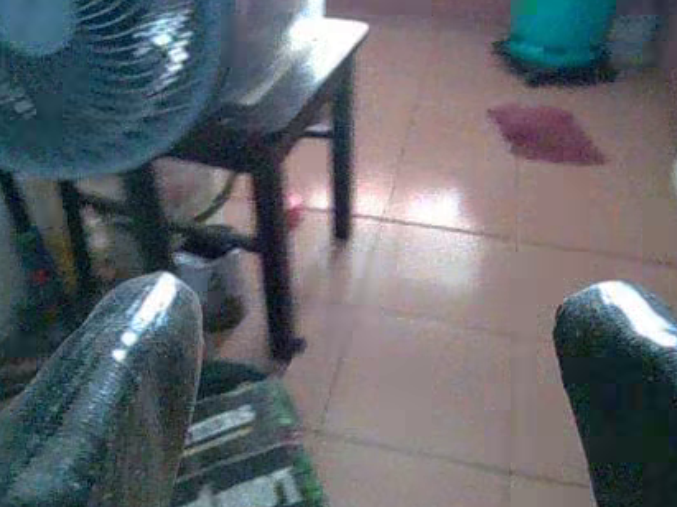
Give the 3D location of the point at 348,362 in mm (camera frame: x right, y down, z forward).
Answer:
(16, 167, 1026)

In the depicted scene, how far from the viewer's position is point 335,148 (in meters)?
1.151

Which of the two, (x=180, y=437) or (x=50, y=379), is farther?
(x=180, y=437)

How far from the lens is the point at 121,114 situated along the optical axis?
46.0cm

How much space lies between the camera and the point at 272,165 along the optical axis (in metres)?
0.824

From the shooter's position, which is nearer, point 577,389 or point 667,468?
point 667,468

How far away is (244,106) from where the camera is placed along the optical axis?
837 millimetres

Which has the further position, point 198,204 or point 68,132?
point 198,204

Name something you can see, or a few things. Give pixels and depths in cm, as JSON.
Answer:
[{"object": "dark-legged side table", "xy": [294, 81], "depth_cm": 89.5}]

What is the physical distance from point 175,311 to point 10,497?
36mm

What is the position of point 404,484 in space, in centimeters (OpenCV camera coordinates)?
(8.7, 30.3, 87.1)

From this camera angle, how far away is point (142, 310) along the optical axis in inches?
3.28

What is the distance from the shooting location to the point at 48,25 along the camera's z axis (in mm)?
418

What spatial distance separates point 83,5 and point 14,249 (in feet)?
2.234

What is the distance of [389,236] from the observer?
1.260 meters

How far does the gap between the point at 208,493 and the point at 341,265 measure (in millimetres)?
550

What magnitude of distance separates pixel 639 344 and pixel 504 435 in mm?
902

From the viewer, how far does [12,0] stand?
411 millimetres
